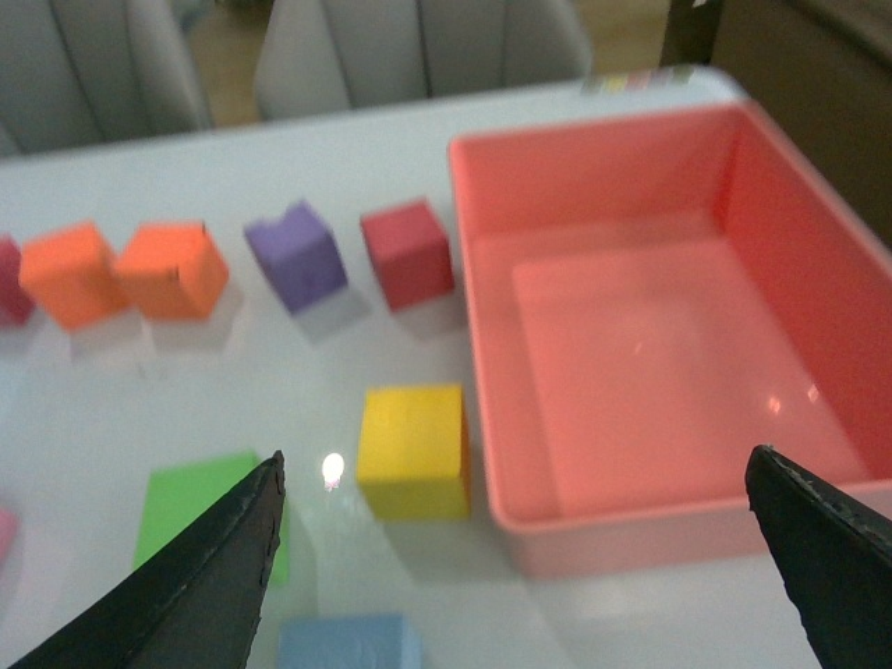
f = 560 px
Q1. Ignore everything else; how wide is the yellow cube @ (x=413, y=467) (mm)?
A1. 67 mm

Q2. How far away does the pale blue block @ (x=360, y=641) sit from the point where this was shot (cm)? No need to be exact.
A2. 27 cm

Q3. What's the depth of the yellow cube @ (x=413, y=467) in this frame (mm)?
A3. 327 mm

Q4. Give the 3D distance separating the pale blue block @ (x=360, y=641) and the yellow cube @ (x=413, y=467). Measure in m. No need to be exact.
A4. 0.09 m

